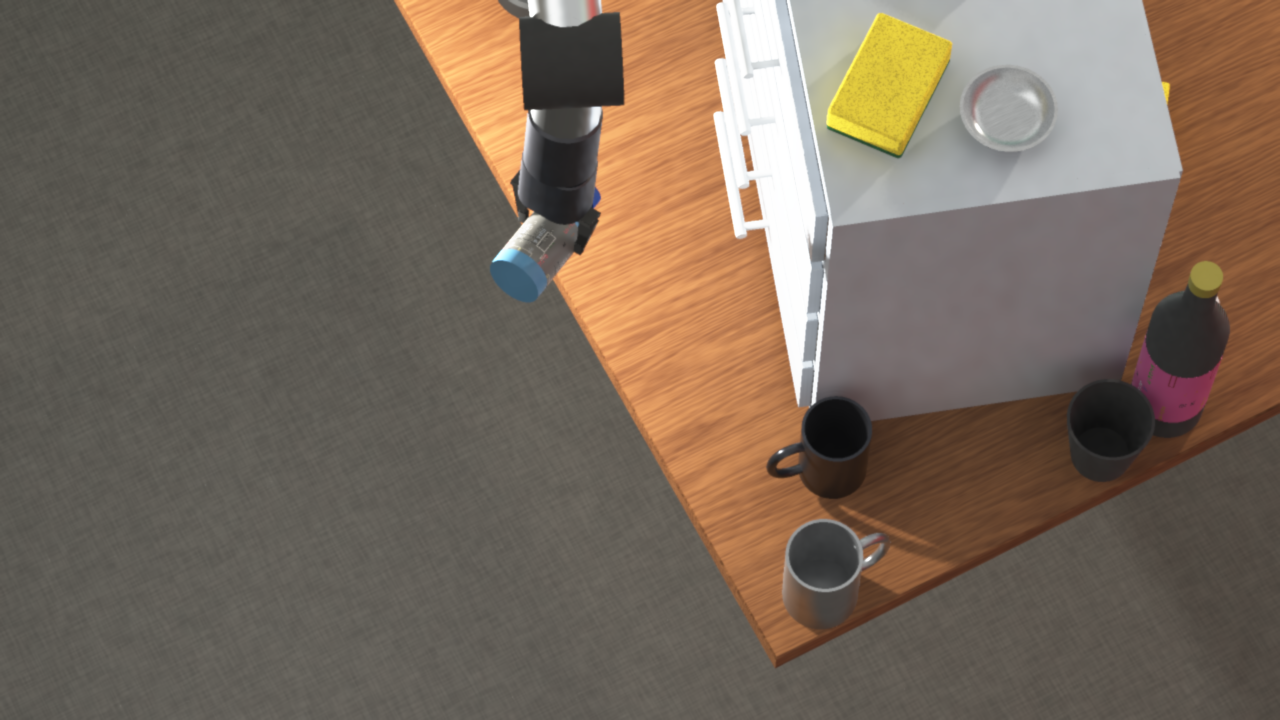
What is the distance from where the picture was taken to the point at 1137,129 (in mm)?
3199

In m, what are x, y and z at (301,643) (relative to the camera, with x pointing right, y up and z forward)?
(-0.418, -0.350, 4.433)

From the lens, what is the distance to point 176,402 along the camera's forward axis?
14.974ft

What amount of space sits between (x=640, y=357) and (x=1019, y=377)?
0.382 metres

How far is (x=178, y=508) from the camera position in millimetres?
4506

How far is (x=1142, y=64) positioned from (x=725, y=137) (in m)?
0.556

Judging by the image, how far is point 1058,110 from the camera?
3.207m

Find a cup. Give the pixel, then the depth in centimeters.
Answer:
(1108,428), 358.1 centimeters

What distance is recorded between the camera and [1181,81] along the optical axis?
3743 mm

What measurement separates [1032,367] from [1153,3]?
484mm

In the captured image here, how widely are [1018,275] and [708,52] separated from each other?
57.5 cm

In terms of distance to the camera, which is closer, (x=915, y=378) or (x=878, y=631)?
(x=915, y=378)

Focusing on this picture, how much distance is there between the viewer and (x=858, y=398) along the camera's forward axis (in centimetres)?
353.2

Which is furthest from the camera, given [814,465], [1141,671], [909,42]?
[1141,671]

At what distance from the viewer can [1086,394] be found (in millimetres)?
3518

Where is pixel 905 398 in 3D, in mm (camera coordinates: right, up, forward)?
(262, -38, 3551)

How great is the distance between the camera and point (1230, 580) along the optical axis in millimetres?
4459

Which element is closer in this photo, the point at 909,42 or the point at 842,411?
the point at 909,42
